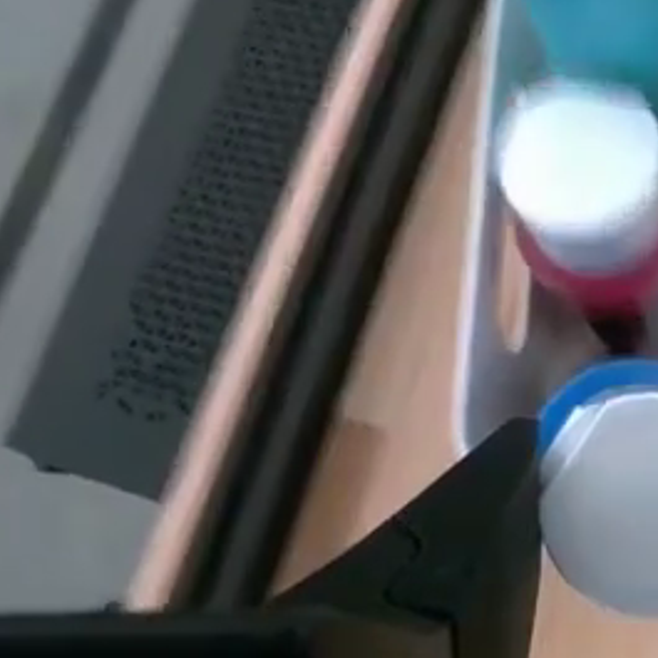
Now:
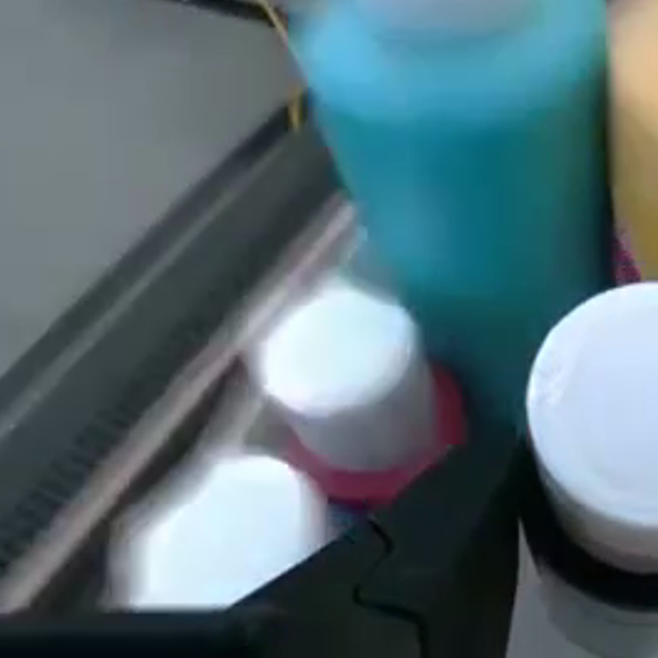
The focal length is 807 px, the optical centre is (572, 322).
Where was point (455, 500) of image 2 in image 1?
on the gripper
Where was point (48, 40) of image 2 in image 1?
out of view
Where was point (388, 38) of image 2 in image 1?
out of view
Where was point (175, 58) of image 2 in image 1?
out of view
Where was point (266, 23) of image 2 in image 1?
out of view
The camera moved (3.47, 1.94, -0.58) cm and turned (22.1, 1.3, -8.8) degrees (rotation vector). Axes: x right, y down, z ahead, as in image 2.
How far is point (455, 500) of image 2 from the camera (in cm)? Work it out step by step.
Same point in image 1: it moves with the camera, so can't triangulate
Estimated depth ≈ 8.1 cm
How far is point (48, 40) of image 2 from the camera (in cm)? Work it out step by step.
Same point in image 1: out of view, so can't triangulate
Estimated depth ≈ 185.9 cm
